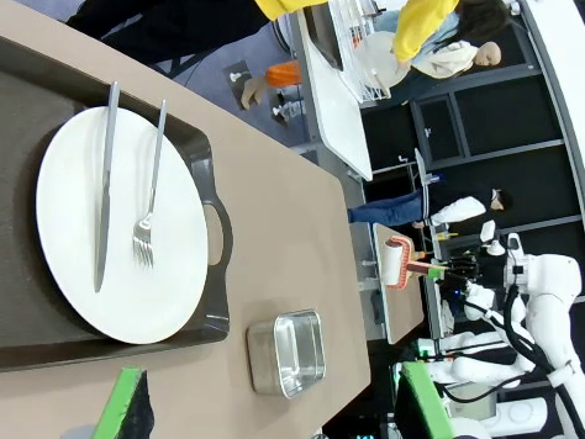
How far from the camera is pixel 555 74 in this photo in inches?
133.19

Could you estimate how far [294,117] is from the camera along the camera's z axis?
11.157 feet

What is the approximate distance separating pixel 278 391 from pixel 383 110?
4033 mm

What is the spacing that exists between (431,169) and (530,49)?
154.2 cm

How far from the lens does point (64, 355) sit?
339mm

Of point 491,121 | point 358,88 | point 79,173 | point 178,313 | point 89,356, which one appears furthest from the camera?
point 491,121

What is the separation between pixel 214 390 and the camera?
1.798ft

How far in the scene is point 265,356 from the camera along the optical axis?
0.623 m

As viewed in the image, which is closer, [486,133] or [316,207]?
[316,207]

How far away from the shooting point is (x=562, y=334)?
0.762m

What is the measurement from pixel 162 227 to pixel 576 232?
404.2 cm

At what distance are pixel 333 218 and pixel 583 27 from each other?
147.87 inches

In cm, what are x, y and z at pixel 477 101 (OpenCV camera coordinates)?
(173.9, -112.5, 389.7)

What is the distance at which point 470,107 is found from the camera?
3926mm

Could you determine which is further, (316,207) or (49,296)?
(316,207)

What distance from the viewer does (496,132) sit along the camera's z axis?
3816 millimetres

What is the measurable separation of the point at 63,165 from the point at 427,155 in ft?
13.267

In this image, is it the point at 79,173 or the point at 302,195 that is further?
the point at 302,195

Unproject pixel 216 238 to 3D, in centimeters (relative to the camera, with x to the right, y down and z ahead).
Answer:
(-10.8, 2.7, 63.3)

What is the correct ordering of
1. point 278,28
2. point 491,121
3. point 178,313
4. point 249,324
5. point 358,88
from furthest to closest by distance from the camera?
1. point 491,121
2. point 278,28
3. point 358,88
4. point 249,324
5. point 178,313

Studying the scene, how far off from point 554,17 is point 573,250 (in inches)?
84.16

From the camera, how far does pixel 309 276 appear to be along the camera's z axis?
0.921m

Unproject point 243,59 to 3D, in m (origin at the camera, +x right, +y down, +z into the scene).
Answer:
(-0.308, -1.049, 2.800)
